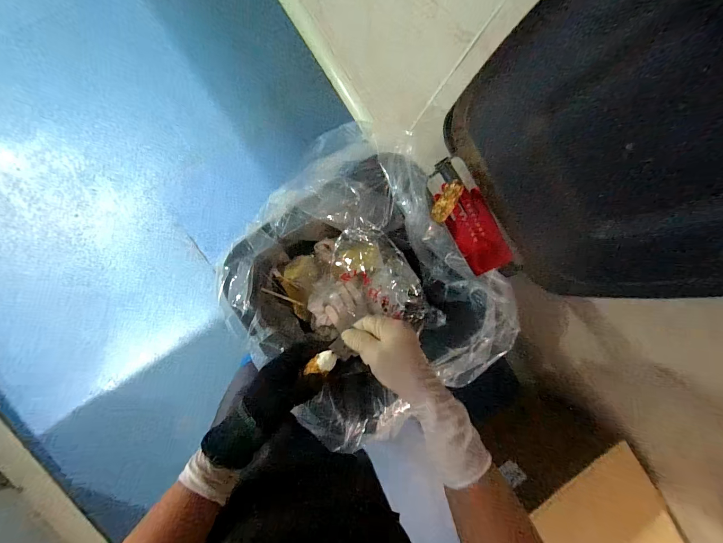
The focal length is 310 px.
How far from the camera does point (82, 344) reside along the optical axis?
0.952m

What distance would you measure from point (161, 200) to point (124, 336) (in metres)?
0.442

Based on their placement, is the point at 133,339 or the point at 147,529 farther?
the point at 133,339

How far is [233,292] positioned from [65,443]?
907 millimetres

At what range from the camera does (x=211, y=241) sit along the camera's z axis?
3.309 ft

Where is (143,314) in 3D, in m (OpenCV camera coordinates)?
(-0.681, 0.134, 0.974)

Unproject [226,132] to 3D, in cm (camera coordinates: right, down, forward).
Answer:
(-44.4, -45.8, 102.5)

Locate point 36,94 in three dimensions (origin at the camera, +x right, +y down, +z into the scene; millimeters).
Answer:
(-949, -517, 909)

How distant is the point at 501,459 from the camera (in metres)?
1.029

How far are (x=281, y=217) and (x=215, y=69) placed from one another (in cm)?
80.7

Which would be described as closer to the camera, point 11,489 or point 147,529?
point 147,529

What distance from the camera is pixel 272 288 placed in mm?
640

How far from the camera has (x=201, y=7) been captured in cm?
97.0

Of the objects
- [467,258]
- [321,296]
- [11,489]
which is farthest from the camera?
[11,489]

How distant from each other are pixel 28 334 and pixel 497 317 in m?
1.293

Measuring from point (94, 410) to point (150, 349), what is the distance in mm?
228

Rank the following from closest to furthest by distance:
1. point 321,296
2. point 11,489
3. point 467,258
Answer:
point 467,258 → point 321,296 → point 11,489

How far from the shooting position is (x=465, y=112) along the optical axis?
1.590ft

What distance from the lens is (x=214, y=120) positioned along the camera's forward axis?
3.303 ft

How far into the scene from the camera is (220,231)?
102.6 cm

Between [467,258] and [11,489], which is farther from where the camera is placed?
[11,489]

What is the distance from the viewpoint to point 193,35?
96.7cm

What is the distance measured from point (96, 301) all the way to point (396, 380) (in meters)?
1.070
